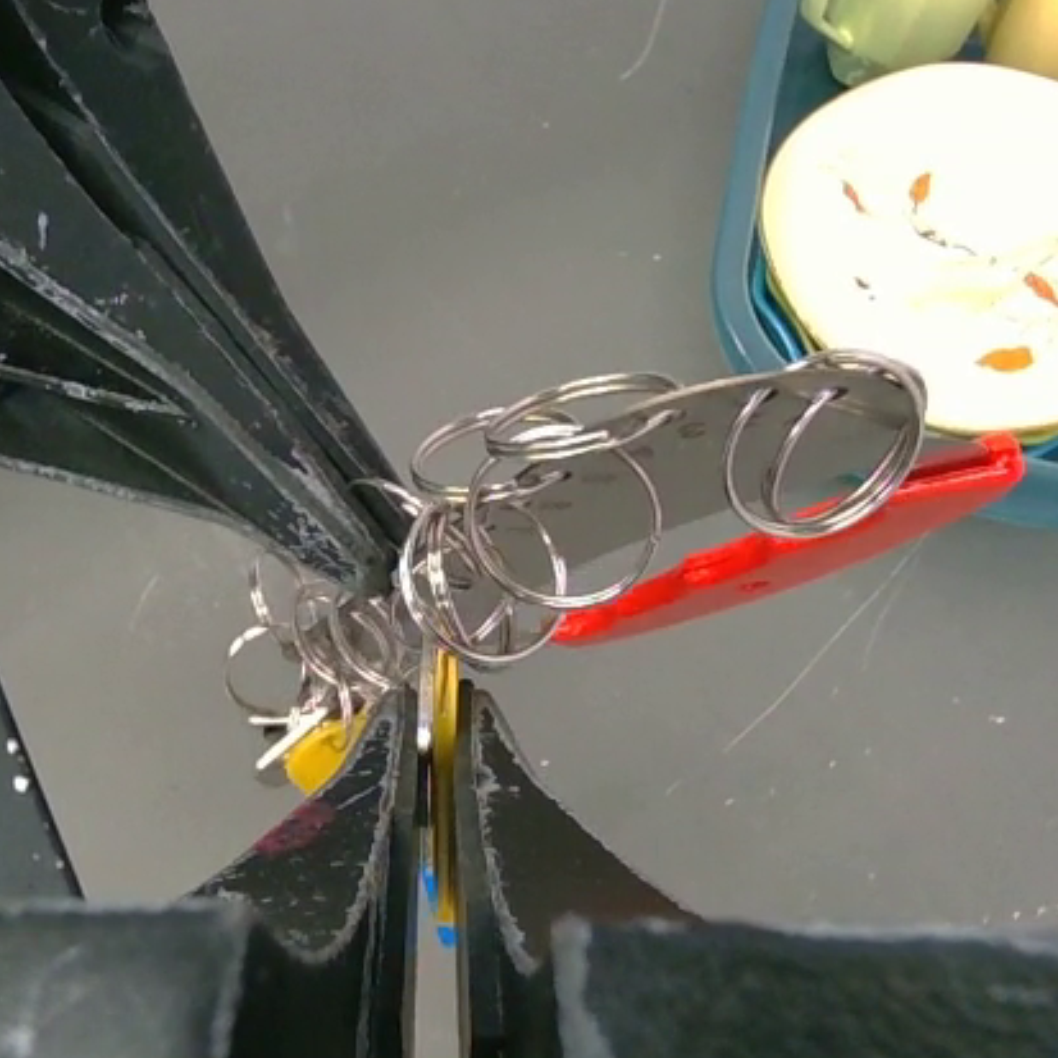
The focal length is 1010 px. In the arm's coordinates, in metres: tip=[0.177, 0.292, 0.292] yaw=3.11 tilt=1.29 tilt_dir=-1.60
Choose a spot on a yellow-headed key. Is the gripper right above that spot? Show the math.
Yellow-headed key: at (444, 718)
Going straight down, the gripper lands at: (442, 900)
Gap right in the image ≈ 0.000 m
Gap up in the image ≈ -0.007 m, ignoring height (the point only appears above the landing spot because of the viewpoint)
Image right, in the arm's axes = (cos(yaw), sin(yaw)) = (cos(3.11), sin(3.11)) = (-1.000, 0.032)
Image up, in the arm's axes = (-sin(yaw), cos(yaw)) = (-0.032, -1.000)
Move = gap right × image right + gap up × image up = 0.000 × (-1.000, 0.032) + (-0.007) × (-0.032, -1.000) = (0.000, 0.007) m
Target = tip + move = (0.177, 0.292) + (0.000, 0.007) = (0.177, 0.299) m
Distance to move = √(0.000² + 0.007²) = 0.007 m
Lined up (within 0.02 m)? 0.007 < 0.02, so yes
